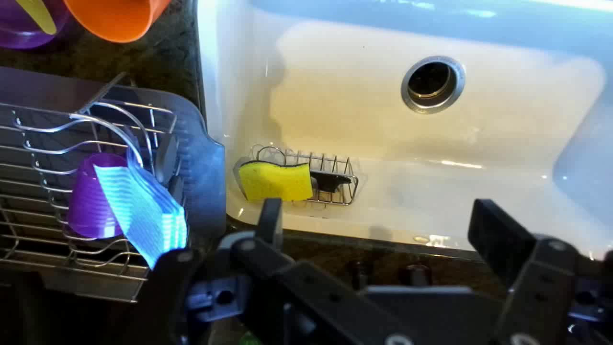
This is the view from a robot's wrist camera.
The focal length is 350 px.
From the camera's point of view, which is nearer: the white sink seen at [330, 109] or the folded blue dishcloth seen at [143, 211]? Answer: the folded blue dishcloth
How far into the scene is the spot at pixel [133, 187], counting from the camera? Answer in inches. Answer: 15.1in
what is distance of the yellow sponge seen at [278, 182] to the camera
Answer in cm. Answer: 58.9cm
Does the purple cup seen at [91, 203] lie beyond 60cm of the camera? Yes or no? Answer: no
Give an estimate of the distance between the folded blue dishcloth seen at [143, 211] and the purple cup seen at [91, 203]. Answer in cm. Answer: 7.5cm
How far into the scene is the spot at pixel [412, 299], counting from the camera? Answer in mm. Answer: 93mm
